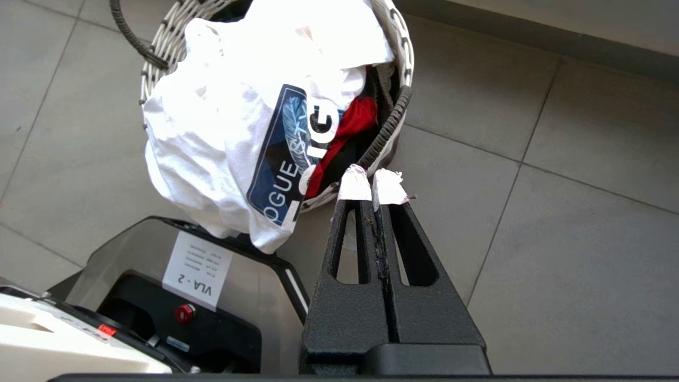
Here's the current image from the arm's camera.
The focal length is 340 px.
Operator: Please tell me whether the point at (28, 108) or the basket at (159, 47) is farther from the camera. Use a full sentence.
Robot: From the camera's viewpoint, the farther of the point at (28, 108) and the basket at (159, 47) is the point at (28, 108).
Operator: I want to know how far the point at (436, 192) is from the camera. (in cm) Use a full sentence.
Robot: Measured from the camera, the point at (436, 192) is 72.0 cm away.
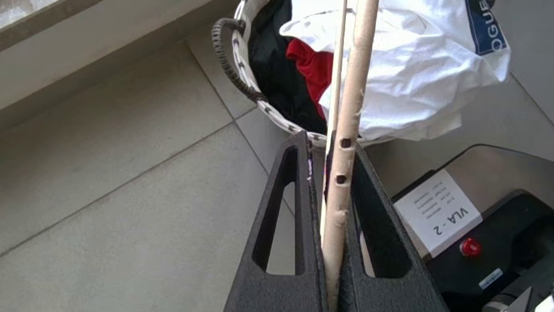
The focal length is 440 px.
Operator: Please tell me whether the red cloth at (312, 69) or the point at (150, 162) is farther from the camera. Use a full sentence.
Robot: From the camera's viewpoint, the farther of the red cloth at (312, 69) and the point at (150, 162) is the point at (150, 162).
Operator: I want to know how far the point at (519, 199) is from the camera. (in cm) Use a full sentence.
Robot: Measured from the camera, the point at (519, 199) is 66.5 cm away.
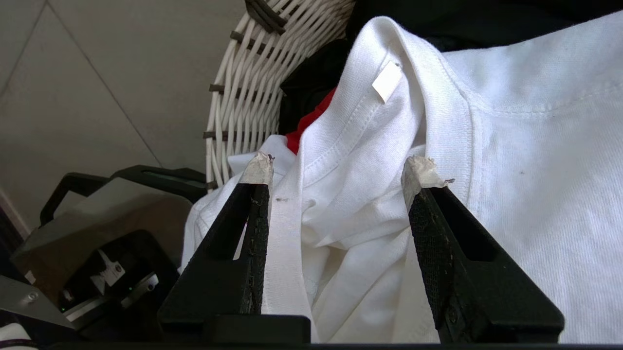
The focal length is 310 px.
Operator: Please tell me whether the point at (155, 74) or the point at (81, 318) is farther from the camera. Use a full sentence.
Robot: From the camera's viewpoint, the farther of the point at (155, 74) and the point at (81, 318) is the point at (155, 74).
Operator: I want to know how far the garment at (534, 146) is from the camera. (in cm) Use a full sentence.
Robot: Measured from the camera, the garment at (534, 146) is 12.6 cm away.
